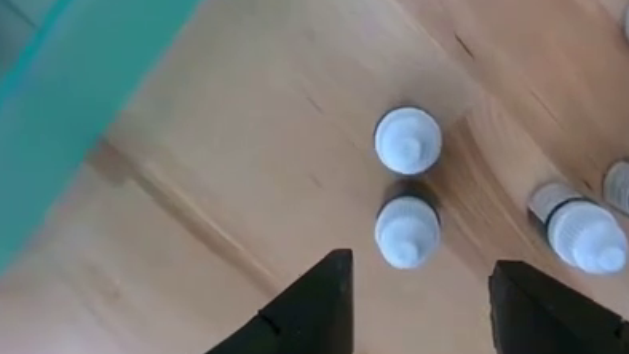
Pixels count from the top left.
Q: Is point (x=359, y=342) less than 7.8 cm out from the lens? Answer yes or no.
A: No
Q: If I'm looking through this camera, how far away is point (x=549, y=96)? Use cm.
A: 15.6
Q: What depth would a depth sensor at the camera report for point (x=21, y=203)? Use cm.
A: 19.2
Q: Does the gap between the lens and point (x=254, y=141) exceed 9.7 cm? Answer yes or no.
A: Yes
